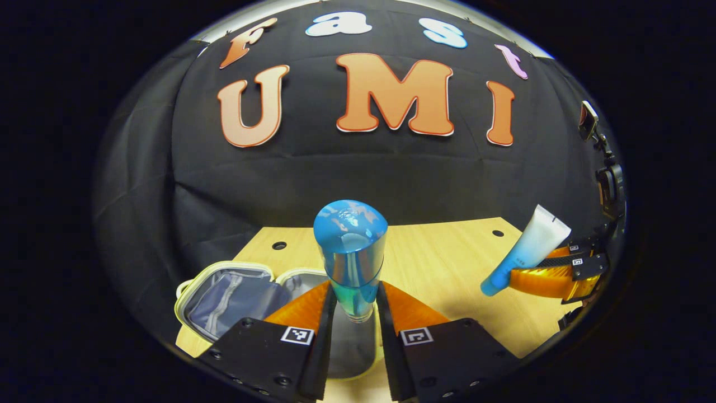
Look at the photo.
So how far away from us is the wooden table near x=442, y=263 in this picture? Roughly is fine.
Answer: about 46 cm
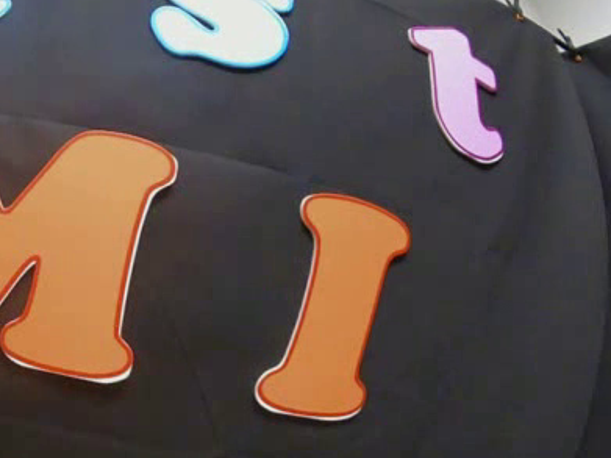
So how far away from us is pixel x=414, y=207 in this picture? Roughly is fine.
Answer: about 65 cm
